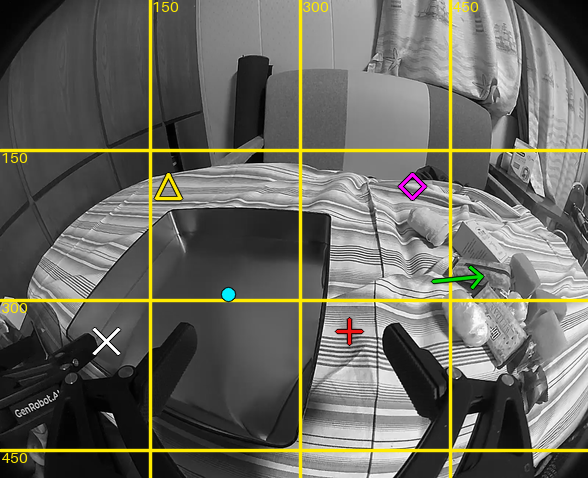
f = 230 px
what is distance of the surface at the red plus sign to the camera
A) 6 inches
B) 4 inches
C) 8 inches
C)
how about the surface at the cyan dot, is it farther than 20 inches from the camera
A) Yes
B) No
B)
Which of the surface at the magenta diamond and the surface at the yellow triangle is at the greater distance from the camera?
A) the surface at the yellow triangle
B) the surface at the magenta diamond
A)
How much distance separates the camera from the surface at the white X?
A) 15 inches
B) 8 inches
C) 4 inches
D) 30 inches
B)
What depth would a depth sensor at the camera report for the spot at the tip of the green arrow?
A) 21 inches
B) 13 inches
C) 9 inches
C)
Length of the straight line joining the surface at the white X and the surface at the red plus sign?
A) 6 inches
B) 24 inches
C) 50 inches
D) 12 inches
D)
